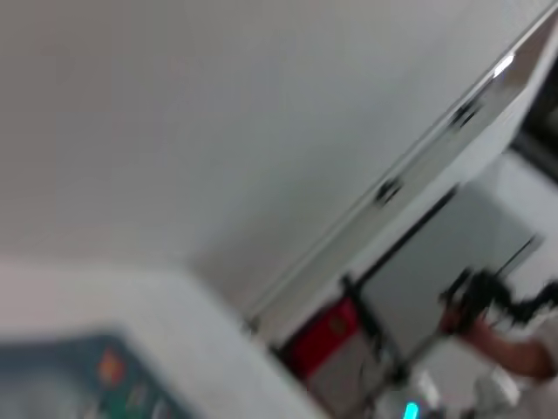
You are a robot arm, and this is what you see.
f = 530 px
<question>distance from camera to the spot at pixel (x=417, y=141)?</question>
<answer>~52.5 inches.</answer>
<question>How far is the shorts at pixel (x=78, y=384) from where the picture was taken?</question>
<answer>~20.8 inches.</answer>
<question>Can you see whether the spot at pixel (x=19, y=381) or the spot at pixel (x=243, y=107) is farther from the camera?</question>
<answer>The spot at pixel (x=243, y=107).</answer>
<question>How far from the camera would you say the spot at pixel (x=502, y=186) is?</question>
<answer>~107.1 inches.</answer>
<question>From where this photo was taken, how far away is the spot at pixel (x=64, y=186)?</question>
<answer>~20.3 inches.</answer>
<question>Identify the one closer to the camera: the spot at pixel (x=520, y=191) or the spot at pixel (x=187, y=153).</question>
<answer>The spot at pixel (x=187, y=153).</answer>
